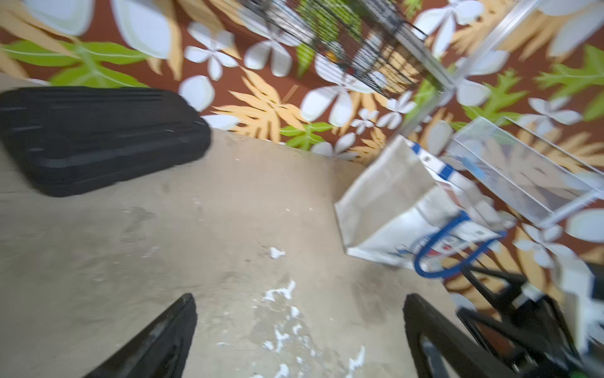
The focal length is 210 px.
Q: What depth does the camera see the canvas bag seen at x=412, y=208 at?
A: 40.4 cm
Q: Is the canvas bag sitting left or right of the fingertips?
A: Right
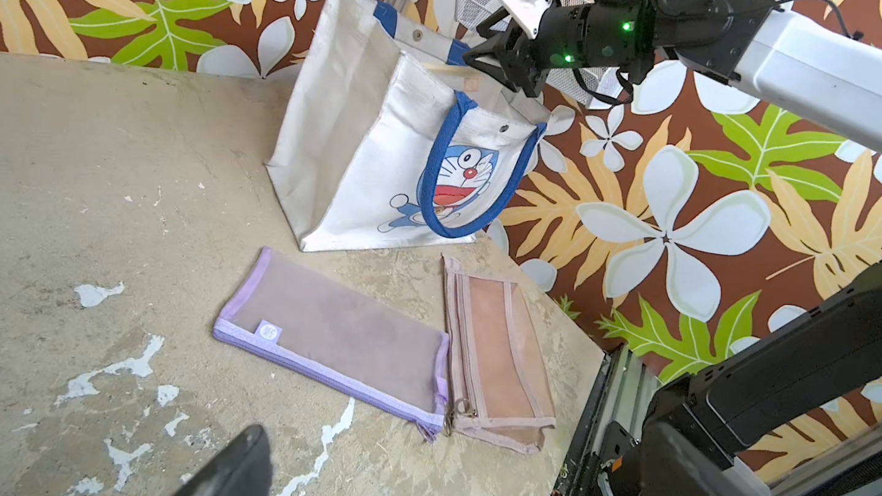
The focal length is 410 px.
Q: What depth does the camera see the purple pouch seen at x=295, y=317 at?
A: 40.1 cm
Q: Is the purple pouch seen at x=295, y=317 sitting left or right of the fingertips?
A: Left
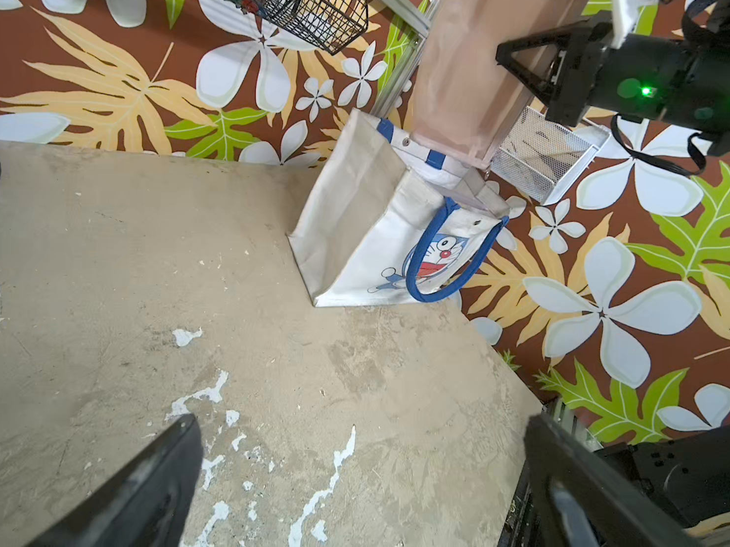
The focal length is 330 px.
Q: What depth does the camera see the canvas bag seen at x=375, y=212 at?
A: 44.2 cm
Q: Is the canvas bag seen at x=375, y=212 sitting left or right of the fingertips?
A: Right
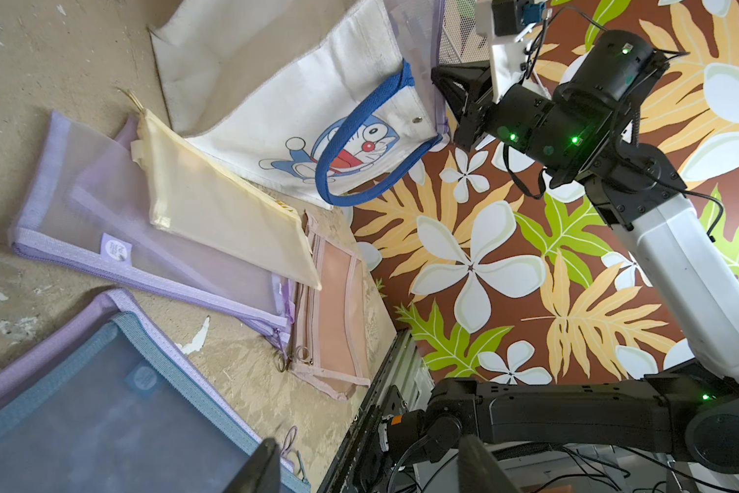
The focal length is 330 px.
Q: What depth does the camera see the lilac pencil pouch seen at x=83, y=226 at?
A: 22.6 cm
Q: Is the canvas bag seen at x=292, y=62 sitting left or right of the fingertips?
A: Left
